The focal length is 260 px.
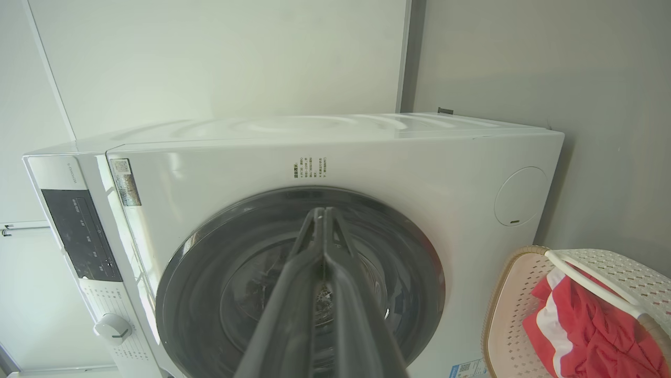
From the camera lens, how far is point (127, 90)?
0.74m

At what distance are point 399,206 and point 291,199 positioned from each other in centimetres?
16.6

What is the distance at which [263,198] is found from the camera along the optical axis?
0.35m

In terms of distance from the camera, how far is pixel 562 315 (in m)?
0.36

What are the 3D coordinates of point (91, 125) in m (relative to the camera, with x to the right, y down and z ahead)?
(-0.745, -0.258, 0.757)

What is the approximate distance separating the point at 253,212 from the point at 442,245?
0.31 metres

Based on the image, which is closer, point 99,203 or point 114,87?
point 99,203

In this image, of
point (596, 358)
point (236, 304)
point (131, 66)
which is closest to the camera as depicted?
point (596, 358)

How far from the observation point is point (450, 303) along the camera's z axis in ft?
1.60

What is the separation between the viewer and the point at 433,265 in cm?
42.6

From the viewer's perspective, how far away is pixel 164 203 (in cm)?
35.2

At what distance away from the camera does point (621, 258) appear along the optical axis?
0.34 meters

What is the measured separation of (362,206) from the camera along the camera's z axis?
0.38 metres

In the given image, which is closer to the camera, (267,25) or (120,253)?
(120,253)

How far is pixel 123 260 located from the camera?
0.39m

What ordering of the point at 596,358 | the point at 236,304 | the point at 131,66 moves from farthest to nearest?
1. the point at 131,66
2. the point at 236,304
3. the point at 596,358

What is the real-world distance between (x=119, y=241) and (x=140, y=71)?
2.007 ft

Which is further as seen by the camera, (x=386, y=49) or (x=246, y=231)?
(x=386, y=49)

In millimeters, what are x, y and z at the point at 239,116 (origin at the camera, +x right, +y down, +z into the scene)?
(-304, -295, 816)

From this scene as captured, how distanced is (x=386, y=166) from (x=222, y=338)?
1.359ft

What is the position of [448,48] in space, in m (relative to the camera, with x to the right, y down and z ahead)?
(0.317, -0.452, 0.708)

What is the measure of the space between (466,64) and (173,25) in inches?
31.32

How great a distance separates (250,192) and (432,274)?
318mm
